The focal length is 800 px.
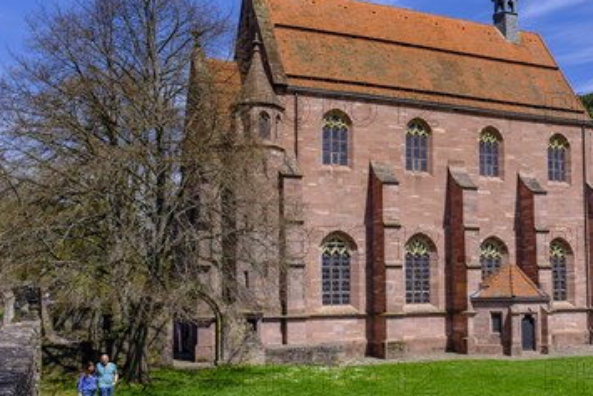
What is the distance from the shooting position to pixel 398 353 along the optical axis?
34.4 meters

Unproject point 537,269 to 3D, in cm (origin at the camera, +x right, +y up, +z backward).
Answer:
(1159, -349, -3792)

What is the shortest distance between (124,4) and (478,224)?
19421mm

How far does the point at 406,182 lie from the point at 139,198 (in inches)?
595

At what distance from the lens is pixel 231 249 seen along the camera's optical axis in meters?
26.7

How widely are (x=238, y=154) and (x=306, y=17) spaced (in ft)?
46.2

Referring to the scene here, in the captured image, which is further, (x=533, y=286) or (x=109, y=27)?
(x=533, y=286)

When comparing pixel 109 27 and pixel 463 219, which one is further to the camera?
pixel 463 219

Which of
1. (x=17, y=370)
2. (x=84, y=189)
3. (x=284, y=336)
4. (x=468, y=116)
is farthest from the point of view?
(x=468, y=116)

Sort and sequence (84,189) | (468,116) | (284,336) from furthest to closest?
(468,116) > (284,336) > (84,189)

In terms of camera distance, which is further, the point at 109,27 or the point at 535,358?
the point at 535,358

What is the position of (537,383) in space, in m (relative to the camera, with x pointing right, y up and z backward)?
(7.78, -6.01, -25.61)

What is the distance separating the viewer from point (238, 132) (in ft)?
94.7

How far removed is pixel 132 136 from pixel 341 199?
1229 centimetres

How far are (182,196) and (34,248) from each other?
4.39 metres

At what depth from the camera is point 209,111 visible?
2575 cm

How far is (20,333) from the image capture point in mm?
17137

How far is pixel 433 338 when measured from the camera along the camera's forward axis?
118 feet

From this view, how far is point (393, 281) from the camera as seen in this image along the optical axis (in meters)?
34.6

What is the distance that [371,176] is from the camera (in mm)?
35435

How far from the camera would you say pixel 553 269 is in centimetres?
4011

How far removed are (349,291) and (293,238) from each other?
486cm

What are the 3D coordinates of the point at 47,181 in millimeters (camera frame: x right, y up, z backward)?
(-7256, 513, -24279)
